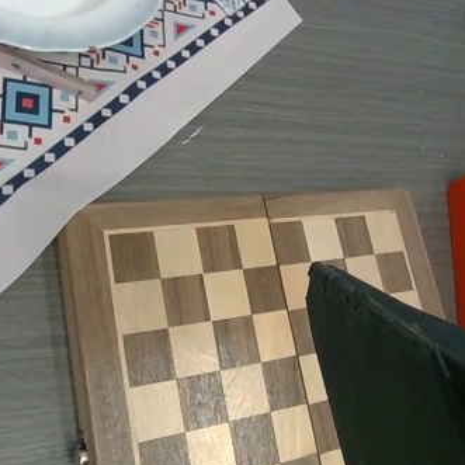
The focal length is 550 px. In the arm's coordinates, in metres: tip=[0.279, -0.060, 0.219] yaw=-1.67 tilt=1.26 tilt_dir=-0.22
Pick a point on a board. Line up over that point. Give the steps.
Board: pixel (208, 426)
Spot straight below the gripper: (30, 348)
Error right in the picture ≈ 0.105 m
Error up in the picture ≈ -0.045 m
Picture right, in the arm's axes = (cos(yaw), sin(yaw)) = (cos(-1.67), sin(-1.67)) = (-0.099, -0.995)
Picture up, in the arm's axes = (-sin(yaw), cos(yaw)) = (0.995, -0.099)
Move = error right × picture right + error up × picture up = 0.105 × (-0.099, -0.995) + (-0.045) × (0.995, -0.099) = (-0.055, -0.100) m
Goal = tip + move = (0.279, -0.060) + (-0.055, -0.100) = (0.224, -0.160) m
Length of the move = √((-0.055)² + (-0.100)²) = 0.114 m
Lined up to begin with (within 0.02 m)? 0.114 ≥ 0.02, so no
